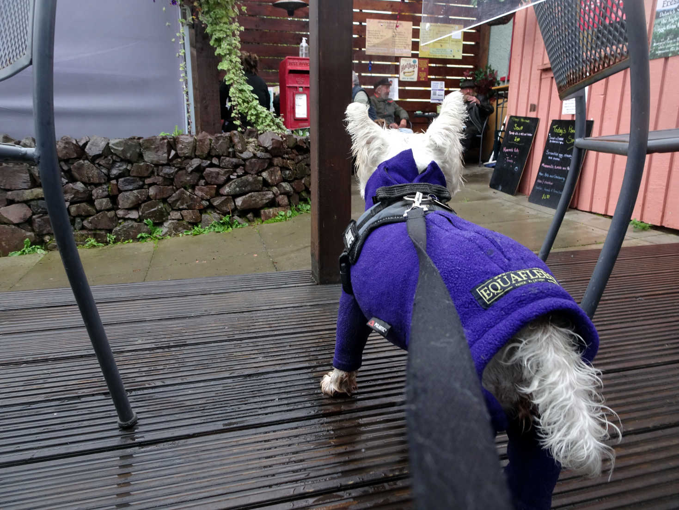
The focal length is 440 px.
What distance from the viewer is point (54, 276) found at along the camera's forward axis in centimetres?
426

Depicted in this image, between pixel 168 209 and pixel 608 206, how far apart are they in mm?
5297

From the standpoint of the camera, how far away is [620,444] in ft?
5.10

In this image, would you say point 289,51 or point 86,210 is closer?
point 86,210

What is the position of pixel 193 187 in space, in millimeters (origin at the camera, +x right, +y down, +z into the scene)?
(-1825, -843, 5520)

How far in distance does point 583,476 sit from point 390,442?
2.08 ft

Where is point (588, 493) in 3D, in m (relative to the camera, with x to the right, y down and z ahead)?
(0.77, 0.74, 1.36)

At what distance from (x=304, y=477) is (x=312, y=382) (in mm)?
581

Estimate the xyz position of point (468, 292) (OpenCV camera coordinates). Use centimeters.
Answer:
(31, 9, 105)

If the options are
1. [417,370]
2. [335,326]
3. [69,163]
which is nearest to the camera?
[417,370]

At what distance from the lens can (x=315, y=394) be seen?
1931 mm

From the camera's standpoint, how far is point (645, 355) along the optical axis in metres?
2.10

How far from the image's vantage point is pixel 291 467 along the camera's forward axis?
58.9 inches

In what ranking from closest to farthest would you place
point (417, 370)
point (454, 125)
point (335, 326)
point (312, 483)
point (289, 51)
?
1. point (417, 370)
2. point (312, 483)
3. point (454, 125)
4. point (335, 326)
5. point (289, 51)

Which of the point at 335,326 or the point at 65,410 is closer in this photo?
the point at 65,410

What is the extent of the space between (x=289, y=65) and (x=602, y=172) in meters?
4.83

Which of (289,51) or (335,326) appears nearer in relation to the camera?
(335,326)

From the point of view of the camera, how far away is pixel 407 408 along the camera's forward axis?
1.82 ft

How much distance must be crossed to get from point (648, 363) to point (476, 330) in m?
1.56

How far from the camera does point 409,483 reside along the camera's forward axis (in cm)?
150

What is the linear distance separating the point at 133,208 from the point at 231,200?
1171mm

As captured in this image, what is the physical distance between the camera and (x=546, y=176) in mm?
6055

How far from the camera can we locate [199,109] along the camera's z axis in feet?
20.5
